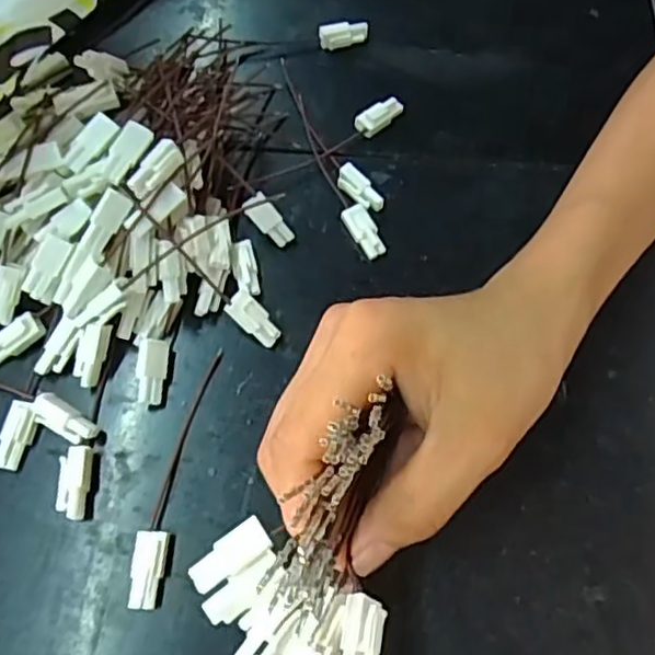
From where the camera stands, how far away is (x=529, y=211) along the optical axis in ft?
1.015

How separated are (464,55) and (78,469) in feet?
0.875

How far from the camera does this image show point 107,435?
279 mm

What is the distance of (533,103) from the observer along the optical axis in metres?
0.328

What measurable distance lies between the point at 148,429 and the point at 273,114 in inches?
6.24

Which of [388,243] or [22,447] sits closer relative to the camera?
[22,447]

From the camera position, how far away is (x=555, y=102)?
1.071ft

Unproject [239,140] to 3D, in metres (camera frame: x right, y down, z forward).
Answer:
(-0.041, -0.092, 0.322)

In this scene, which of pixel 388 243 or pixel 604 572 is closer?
pixel 604 572

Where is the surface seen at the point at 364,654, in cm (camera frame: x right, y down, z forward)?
(1.2, 9.1, 20.2)

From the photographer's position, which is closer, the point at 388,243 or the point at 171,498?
the point at 171,498

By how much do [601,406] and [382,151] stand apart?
153mm

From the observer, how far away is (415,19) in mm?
352

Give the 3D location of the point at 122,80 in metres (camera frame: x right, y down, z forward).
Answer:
(-0.086, -0.106, 0.283)

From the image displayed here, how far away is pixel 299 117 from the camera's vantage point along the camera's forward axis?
0.325 metres

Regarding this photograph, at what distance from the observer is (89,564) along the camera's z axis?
0.263 meters

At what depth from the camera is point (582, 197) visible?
25.7 cm

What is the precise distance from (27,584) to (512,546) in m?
0.176

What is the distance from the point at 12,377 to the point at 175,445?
7.3cm

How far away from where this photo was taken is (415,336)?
205mm

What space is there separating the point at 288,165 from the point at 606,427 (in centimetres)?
18.3
